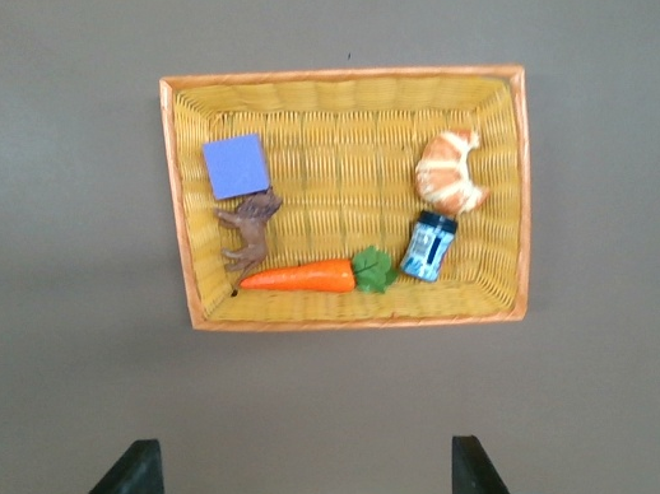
Q: Please determine how far apart the tray at (347, 74) and point (335, 147) are. Measure in inches. No need to be exact. Format: JSON
A: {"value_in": 4}
Q: Answer this for the image: point (55, 140) closer to the camera than the tray at (347, 74)? Format: JSON
A: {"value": false}
Q: Estimate depth: point (268, 161). Measure in inches. No need to be exact. Format: JSON
A: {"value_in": 24}
Q: Give me the range from the camera to point (484, 200). Measure in inches. No need to be exact. Format: JSON
A: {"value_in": 23}
Q: More than 40 inches between the camera and point (529, 334)? Format: JSON
A: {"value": false}
Q: From this vantage point, how far off is point (594, 66) in inches? No need to be exact. Format: JSON
A: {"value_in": 23}
